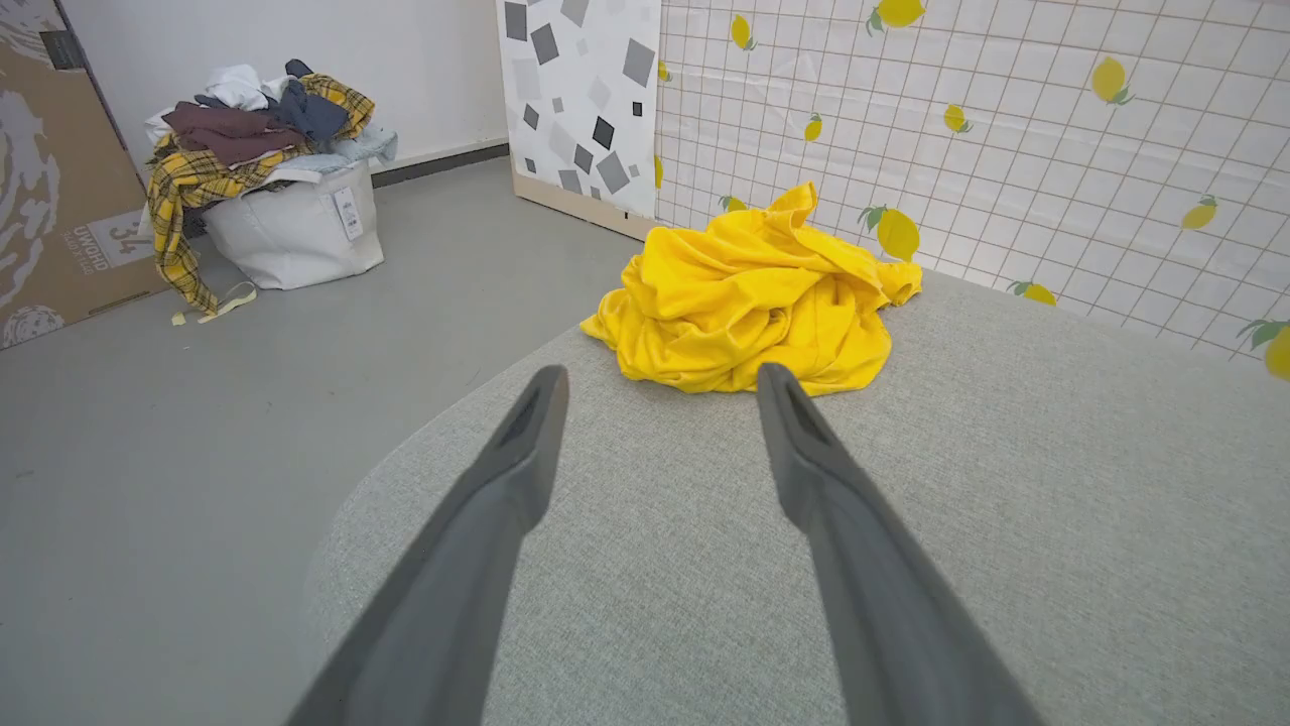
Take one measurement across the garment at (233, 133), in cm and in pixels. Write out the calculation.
Actual size ≈ 10.5 cm
Endpoints: (229, 166), (237, 109)
Apparent size = sqrt((237 - 229)^2 + (166 - 109)^2) = 58 px
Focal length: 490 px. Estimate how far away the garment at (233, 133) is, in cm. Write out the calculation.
Depth = focal length * actual size / apparent size = 490 * 10.5 / 58 = 88.7 cm
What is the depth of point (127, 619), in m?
0.543
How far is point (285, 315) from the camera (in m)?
1.066
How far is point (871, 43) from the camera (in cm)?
83.2
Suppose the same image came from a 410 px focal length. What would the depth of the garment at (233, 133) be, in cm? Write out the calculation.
Depth = focal length * actual size / apparent size = 410 * 10.5 / 58 = 74.2 cm
